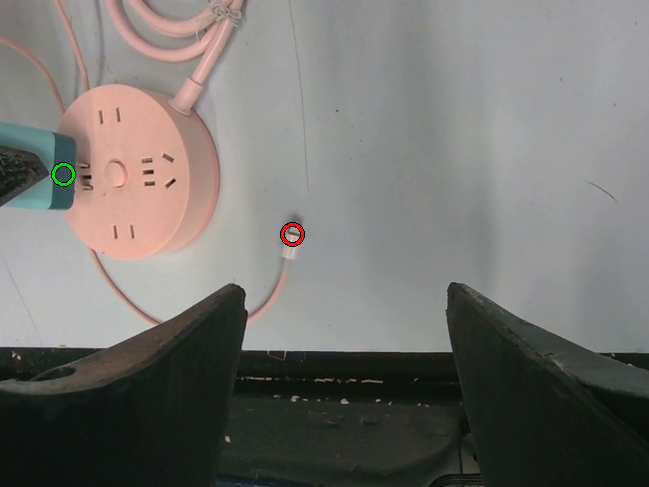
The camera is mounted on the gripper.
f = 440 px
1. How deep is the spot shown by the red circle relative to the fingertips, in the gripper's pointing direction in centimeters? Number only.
8.0
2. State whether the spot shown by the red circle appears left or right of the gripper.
left
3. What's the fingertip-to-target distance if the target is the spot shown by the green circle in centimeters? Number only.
18.5
